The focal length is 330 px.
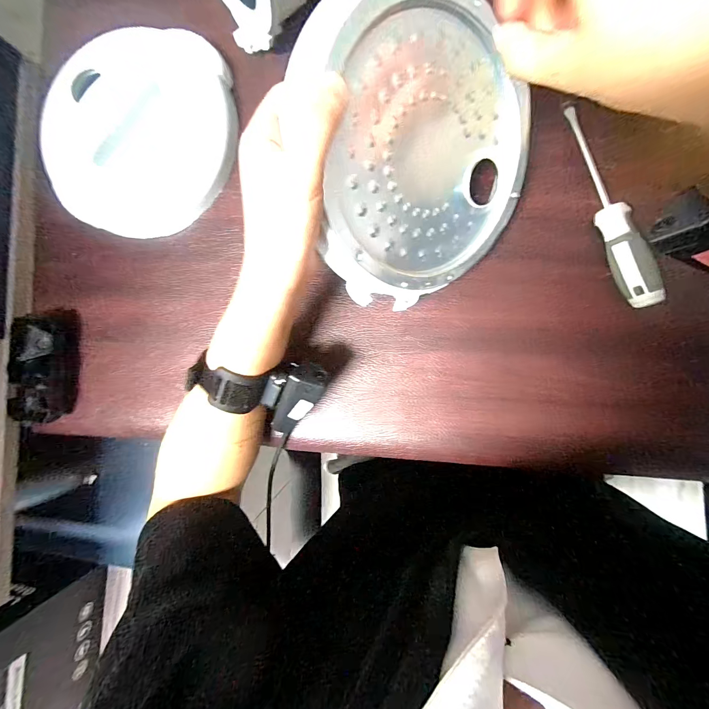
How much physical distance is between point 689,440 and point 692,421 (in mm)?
18

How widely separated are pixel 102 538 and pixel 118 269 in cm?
39.6

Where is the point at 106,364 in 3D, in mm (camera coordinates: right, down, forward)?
(-268, 11, 352)

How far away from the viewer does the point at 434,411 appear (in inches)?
12.17

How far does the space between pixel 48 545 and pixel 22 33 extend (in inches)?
24.24

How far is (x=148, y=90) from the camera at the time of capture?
0.328 m

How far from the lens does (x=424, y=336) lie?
1.017 feet

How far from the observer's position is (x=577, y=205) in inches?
11.39

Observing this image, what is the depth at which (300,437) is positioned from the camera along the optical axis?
32.5 cm

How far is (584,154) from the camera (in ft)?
0.937

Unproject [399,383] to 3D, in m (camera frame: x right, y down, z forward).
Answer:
(0.044, 0.028, 0.315)

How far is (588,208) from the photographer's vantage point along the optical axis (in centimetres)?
28.7

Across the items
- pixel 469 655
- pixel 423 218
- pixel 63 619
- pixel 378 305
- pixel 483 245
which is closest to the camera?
pixel 469 655

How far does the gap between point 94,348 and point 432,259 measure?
365 millimetres

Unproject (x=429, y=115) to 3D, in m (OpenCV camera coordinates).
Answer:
(0.052, -0.165, 0.225)

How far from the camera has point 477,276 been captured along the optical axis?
306 mm

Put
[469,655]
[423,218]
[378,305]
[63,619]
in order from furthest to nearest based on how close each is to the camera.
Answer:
1. [63,619]
2. [378,305]
3. [423,218]
4. [469,655]

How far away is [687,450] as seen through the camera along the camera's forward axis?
11.38 inches

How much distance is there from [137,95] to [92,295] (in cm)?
20.8

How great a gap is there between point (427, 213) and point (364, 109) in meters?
0.082

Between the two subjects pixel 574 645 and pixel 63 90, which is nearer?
pixel 574 645

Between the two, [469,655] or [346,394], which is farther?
[346,394]

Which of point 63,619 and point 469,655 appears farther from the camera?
point 63,619
